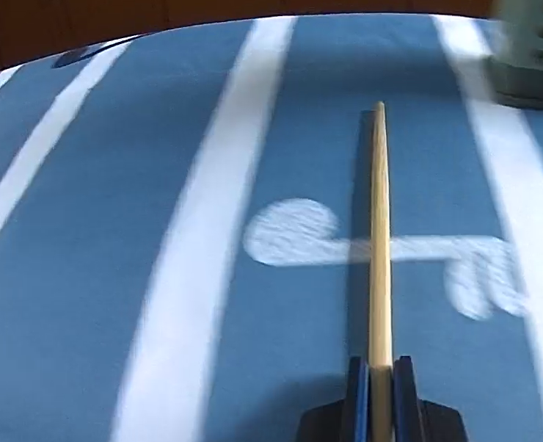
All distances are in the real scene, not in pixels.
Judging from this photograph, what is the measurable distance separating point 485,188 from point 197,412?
14.0 cm

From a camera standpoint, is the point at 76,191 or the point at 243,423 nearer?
the point at 243,423

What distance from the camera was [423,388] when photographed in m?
0.12

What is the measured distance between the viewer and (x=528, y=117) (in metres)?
0.20

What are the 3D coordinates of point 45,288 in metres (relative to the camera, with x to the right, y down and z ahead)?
(-0.096, 0.025, 0.171)

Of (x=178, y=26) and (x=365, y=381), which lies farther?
(x=178, y=26)

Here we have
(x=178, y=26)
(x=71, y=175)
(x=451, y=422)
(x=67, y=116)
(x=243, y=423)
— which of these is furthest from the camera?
(x=178, y=26)

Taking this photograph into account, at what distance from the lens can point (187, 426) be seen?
123mm

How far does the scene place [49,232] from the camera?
0.637ft

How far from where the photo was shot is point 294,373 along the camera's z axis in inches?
5.12

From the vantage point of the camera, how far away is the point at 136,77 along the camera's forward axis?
0.937 feet

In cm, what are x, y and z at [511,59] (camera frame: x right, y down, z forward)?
(11.7, -8.6, 19.8)

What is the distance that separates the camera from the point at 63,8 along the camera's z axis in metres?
1.32

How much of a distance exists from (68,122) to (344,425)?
25.2cm

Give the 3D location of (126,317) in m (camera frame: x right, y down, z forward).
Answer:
(-0.053, 0.033, 0.154)

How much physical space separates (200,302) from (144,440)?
2.01 inches

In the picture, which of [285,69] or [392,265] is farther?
[285,69]

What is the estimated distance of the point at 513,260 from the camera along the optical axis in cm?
14.4

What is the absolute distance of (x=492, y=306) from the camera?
0.13m

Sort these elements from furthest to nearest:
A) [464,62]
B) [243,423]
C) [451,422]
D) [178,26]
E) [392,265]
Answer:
[178,26] → [464,62] → [392,265] → [243,423] → [451,422]

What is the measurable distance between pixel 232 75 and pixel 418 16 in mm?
147

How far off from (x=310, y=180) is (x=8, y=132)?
0.23 metres

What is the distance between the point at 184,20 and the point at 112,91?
121.3 centimetres
